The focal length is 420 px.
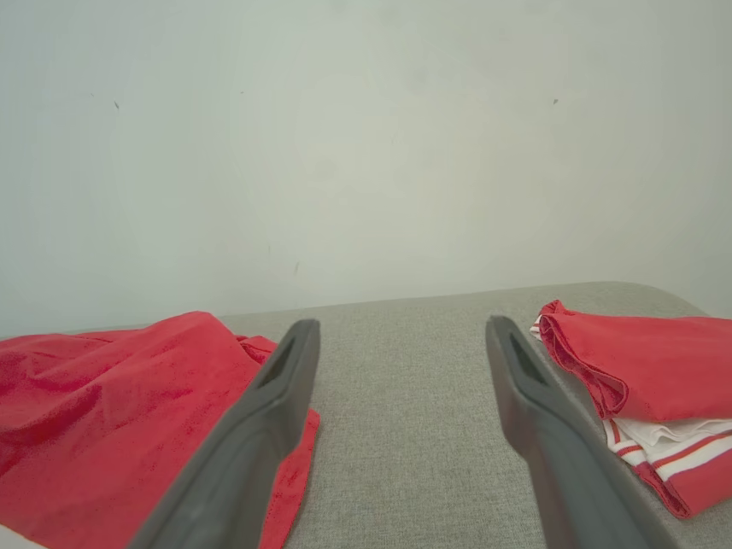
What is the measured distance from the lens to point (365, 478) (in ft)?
0.801

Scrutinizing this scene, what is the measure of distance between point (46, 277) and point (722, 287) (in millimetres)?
1052

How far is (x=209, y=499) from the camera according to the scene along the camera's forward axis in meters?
0.063

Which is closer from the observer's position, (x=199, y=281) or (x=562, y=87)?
(x=562, y=87)

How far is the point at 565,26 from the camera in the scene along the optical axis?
52.5cm

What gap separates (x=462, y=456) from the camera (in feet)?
0.823

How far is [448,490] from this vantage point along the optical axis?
0.230m

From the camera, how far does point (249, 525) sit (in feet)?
0.223

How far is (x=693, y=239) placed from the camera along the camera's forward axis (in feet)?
1.934

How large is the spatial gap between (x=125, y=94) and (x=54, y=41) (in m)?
0.098

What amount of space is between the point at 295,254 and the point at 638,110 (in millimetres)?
516

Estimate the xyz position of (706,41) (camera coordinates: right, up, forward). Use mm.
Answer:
(437, 304, 513)

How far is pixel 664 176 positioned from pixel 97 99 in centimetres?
76.9

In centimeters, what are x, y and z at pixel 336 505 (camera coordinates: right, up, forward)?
(-1.8, -13.1, 22.9)

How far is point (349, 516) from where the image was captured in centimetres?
22.2

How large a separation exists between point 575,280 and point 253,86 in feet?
1.733

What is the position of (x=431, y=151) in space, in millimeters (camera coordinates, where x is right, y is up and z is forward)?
(90, 167, 586)

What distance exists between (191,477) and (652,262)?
717 mm

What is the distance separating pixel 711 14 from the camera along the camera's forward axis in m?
0.503
